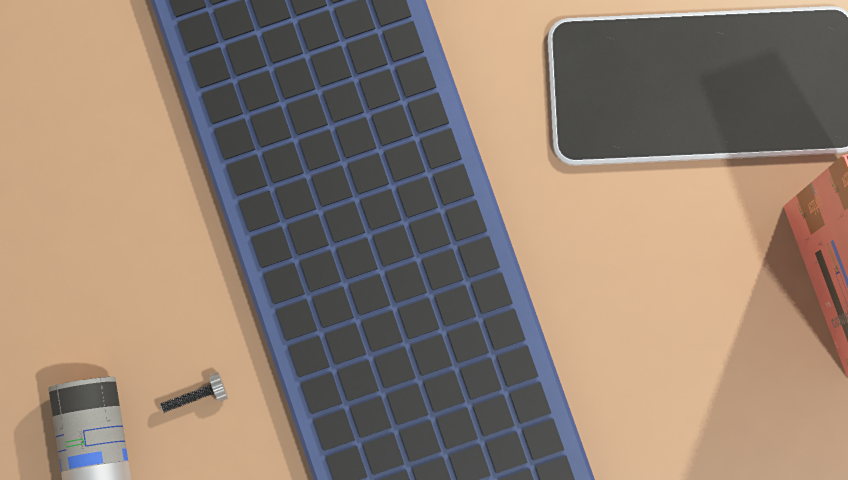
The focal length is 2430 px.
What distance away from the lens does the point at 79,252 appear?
1216mm

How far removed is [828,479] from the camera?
47.34 inches

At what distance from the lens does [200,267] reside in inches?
47.82

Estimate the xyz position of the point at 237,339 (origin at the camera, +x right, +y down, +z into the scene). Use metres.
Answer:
(-0.093, 0.049, 1.211)

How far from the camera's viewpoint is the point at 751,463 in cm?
120.3

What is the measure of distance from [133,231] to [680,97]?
0.281 meters

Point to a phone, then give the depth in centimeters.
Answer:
(699,85), 121.6 centimeters

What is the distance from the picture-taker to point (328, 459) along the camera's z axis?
1187mm

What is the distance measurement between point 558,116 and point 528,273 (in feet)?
0.262

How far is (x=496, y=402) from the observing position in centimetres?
119.0

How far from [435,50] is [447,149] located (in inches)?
2.00

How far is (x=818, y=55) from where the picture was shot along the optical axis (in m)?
1.218

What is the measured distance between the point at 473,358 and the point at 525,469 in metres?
0.060

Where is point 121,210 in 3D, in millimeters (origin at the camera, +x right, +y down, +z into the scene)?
(-151, -15, 1218)

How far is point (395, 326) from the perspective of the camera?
3.918 ft
